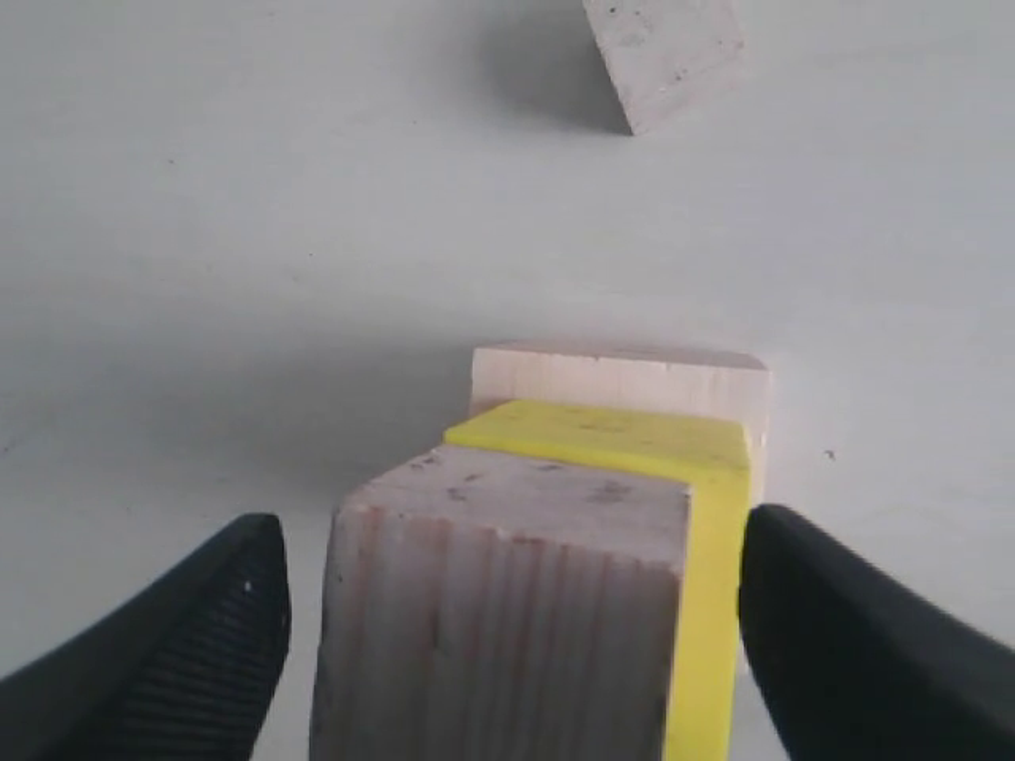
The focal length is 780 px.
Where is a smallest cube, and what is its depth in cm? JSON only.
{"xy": [665, 61], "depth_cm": 24.0}
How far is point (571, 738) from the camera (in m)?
0.098
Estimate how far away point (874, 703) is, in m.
0.084
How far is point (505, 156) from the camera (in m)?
0.295
